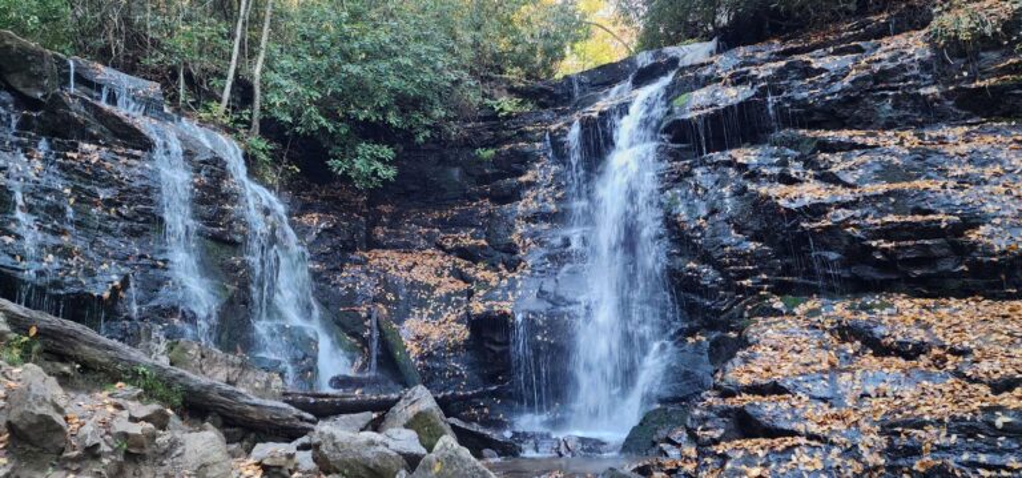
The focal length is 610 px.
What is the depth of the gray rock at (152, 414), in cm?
520.3
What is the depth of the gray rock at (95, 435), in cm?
447.5
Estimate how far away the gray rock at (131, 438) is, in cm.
473.8
